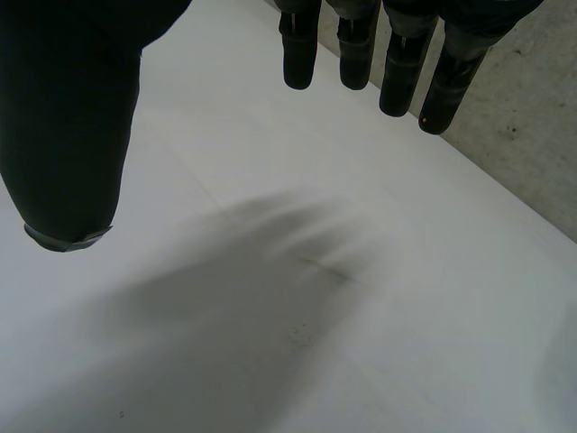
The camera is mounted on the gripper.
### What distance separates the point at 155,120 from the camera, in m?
About 0.260 metres.

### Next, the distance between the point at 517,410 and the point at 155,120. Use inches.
The distance is about 12.0 inches.

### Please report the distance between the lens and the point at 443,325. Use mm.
Depth: 239 millimetres.

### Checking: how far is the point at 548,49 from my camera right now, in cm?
Around 52.2 centimetres.

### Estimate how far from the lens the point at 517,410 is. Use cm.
Roughly 21.2 centimetres from the viewpoint.

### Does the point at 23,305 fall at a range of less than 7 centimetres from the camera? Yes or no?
no

